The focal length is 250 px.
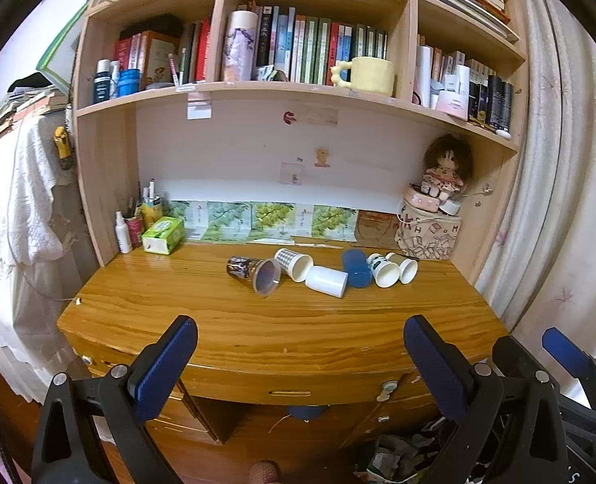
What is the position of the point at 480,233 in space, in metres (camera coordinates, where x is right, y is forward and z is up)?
(0.566, 0.617, 0.028)

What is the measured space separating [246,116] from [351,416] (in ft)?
4.092

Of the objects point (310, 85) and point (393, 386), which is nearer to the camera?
point (310, 85)

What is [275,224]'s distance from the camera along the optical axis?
84.3cm

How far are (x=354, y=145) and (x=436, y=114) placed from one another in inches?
13.17

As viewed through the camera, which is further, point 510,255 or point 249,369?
point 510,255

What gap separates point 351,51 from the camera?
18.50 inches

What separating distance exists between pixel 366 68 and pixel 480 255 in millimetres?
616

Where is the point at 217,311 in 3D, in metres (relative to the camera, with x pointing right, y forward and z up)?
(-0.171, 0.496, -0.147)

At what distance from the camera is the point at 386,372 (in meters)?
0.392

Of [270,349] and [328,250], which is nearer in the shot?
[270,349]

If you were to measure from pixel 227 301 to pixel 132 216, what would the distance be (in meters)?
0.430

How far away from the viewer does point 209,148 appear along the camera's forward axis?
2.328ft

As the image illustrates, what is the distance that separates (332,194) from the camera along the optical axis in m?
0.799

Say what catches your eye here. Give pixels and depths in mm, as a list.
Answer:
- plain white cup [327,281]: 552 mm
- doll [445,170]: 669 mm
- blue cup [356,268]: 603 mm
- checked paper cup [293,263]: 579 mm
- wooden desk [217,323]: 464 mm
- green tissue box [163,235]: 638 mm

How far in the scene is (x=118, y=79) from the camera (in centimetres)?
40.2

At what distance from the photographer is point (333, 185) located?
2.575 feet

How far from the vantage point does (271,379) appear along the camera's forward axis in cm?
38.9
